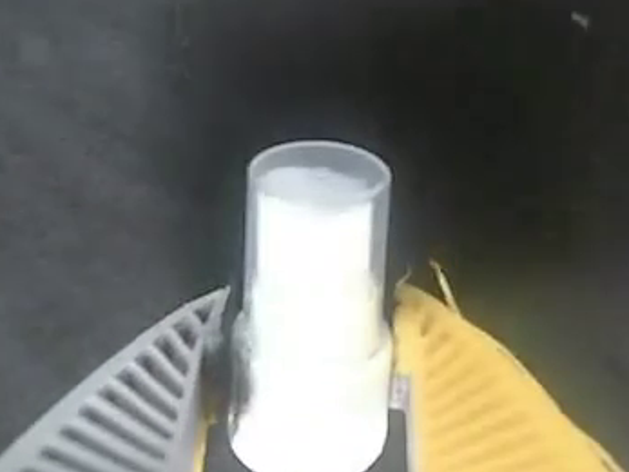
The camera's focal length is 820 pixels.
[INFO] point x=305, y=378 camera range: 4 in.
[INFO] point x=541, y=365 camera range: 6 in.
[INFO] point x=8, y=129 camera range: 4 in.
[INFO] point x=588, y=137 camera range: 5 in.
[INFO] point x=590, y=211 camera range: 5 in.
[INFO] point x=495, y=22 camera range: 4 in.
